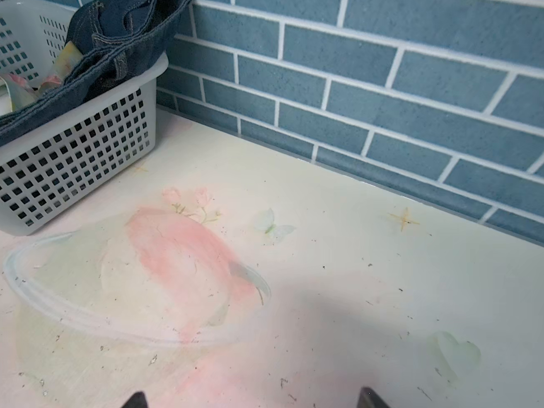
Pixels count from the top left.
Q1. After a 0.3 m push forward along its pointing axis, is the end effector still shy of the white basket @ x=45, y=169?
A1. Nope

Q2. How far do I need to slide sideways to line up with the white basket? Answer in m.
A2. The side offset from the fingertips to the white basket works out to 0.191 m to the left.

Q3. Should the arm shift up or down, in the image from its camera, to be aimed at the white basket?
A3. To face the white basket head-on, the arm should shift in its camera frame up.

